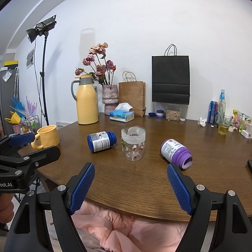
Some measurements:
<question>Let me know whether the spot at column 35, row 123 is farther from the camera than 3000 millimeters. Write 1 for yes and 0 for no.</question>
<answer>0</answer>
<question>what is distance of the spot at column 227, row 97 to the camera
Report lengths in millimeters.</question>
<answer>637 millimeters</answer>
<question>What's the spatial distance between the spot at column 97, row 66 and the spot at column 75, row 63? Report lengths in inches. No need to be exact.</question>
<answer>20 inches</answer>
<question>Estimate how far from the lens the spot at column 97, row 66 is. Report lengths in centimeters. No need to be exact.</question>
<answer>74 centimeters</answer>
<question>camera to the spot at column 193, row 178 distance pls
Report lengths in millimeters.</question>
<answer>255 millimeters</answer>
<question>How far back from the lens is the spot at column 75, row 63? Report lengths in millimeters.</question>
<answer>1044 millimeters</answer>
